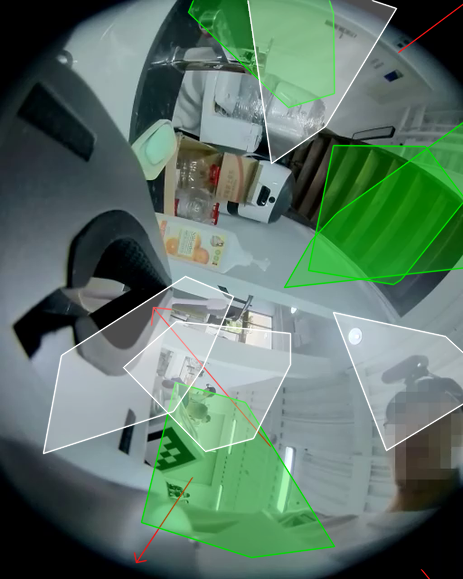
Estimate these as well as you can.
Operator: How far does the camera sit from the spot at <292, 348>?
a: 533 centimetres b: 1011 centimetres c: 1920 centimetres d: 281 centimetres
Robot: d: 281 centimetres
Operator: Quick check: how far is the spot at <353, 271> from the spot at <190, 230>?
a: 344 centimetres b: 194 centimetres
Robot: b: 194 centimetres
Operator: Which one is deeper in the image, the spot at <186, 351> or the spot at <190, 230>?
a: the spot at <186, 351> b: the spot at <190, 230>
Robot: a: the spot at <186, 351>
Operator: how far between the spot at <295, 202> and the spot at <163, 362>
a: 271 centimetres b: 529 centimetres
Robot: a: 271 centimetres
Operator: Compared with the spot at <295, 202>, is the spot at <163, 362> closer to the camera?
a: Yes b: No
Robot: a: Yes
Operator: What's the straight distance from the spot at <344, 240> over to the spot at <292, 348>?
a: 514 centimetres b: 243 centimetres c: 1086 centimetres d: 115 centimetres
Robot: b: 243 centimetres
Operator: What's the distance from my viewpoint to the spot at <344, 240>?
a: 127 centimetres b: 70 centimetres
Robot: a: 127 centimetres
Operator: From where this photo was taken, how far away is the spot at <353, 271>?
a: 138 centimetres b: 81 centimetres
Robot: a: 138 centimetres
